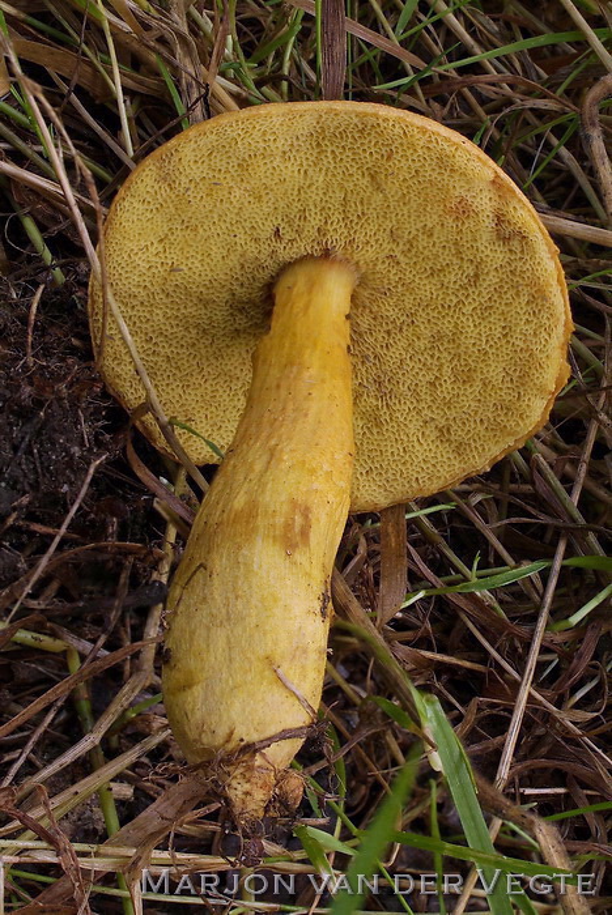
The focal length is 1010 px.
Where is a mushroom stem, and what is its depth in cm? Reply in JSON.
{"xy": [270, 548], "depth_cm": 15.7}
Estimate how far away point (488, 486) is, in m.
0.217
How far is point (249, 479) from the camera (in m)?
0.164
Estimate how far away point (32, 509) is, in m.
0.184
